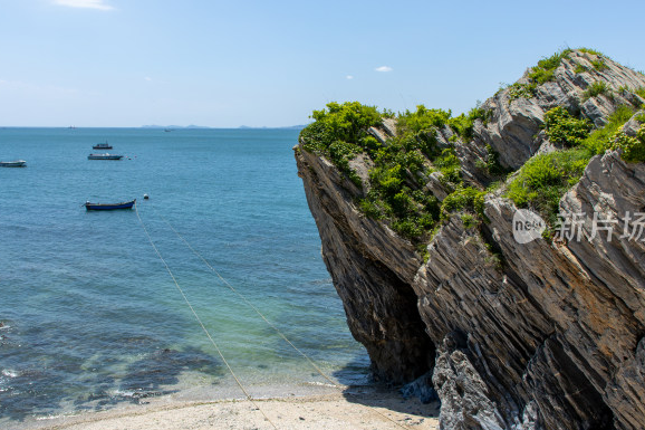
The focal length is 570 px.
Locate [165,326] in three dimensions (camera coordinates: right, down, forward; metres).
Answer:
(-10.01, 7.13, 36.43)

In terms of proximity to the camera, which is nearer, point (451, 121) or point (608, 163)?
point (608, 163)

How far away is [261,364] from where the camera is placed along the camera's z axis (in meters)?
31.6

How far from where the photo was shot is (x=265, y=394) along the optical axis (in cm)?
2812

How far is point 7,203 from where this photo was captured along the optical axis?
7776cm

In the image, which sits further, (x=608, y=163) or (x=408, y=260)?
(x=408, y=260)

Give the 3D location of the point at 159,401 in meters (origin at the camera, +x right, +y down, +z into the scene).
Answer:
(-7.86, 8.97, 27.37)

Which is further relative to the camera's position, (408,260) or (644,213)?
(408,260)

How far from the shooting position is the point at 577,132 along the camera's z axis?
19.0 meters

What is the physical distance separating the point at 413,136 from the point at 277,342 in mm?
16052

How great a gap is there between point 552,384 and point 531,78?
11.2 meters

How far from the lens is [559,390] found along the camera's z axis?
1770 centimetres

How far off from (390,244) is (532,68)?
877cm

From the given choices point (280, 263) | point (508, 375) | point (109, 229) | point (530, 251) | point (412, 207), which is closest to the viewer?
point (530, 251)

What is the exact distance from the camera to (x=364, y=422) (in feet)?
78.8

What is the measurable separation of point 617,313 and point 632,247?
216cm

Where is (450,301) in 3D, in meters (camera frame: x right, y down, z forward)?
(4.80, 3.23, 21.61)

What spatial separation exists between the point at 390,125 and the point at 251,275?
23697mm

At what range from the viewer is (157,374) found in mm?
30130

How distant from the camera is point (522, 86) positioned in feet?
71.3

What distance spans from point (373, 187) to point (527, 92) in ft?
23.2

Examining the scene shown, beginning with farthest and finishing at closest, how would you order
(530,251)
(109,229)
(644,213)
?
1. (109,229)
2. (530,251)
3. (644,213)

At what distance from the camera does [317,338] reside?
1390 inches
